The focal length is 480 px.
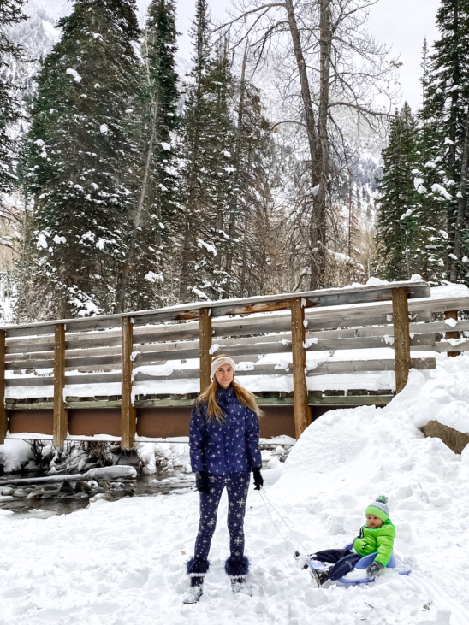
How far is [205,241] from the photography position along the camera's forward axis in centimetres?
2073

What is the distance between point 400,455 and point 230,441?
2368 millimetres

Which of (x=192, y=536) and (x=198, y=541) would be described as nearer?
(x=198, y=541)

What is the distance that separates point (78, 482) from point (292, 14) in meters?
11.3

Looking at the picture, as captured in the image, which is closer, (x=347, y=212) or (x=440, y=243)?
(x=347, y=212)

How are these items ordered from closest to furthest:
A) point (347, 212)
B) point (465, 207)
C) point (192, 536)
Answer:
point (192, 536) < point (347, 212) < point (465, 207)

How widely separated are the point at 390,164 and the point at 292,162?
17459 millimetres

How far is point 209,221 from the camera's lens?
21.2 metres

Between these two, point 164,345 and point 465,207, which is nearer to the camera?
point 164,345

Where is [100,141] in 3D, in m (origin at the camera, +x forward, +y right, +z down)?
(16.65, -4.64, -5.93)

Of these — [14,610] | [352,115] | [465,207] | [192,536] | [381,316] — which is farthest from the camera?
[465,207]

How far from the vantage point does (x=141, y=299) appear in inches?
773

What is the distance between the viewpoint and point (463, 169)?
17.5 metres

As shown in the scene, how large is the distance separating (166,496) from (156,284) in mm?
13694

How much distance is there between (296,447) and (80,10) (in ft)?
57.6

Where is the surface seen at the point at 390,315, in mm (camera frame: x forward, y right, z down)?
(6717, 2161, 46)

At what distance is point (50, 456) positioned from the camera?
12.2m

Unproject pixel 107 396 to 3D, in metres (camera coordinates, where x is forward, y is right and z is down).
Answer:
(8.75, -2.29, 1.51)

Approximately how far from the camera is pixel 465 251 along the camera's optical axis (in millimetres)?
17511

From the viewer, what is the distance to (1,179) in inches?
637

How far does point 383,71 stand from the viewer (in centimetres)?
1119

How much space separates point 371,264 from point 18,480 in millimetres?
33585

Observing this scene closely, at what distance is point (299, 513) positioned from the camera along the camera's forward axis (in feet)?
16.1
